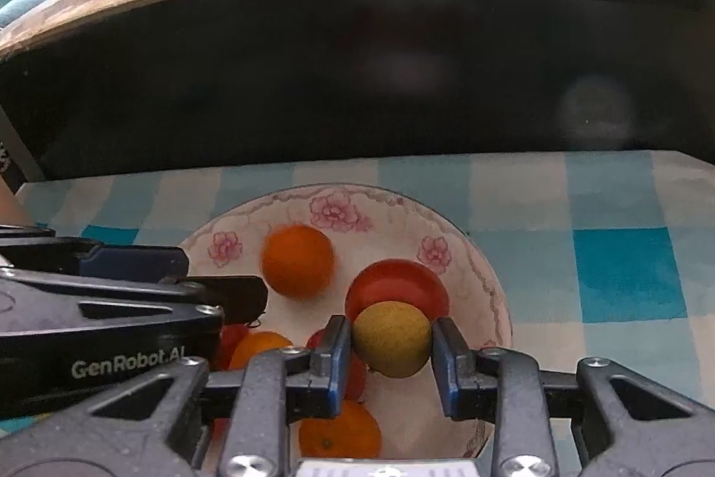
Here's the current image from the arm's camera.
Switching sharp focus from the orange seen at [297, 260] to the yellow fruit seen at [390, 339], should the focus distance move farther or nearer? Nearer.
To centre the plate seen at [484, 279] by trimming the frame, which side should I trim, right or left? Left.
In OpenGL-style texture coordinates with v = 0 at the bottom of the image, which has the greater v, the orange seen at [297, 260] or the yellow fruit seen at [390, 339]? The orange.
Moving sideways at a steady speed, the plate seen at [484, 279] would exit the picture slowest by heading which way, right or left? Left.
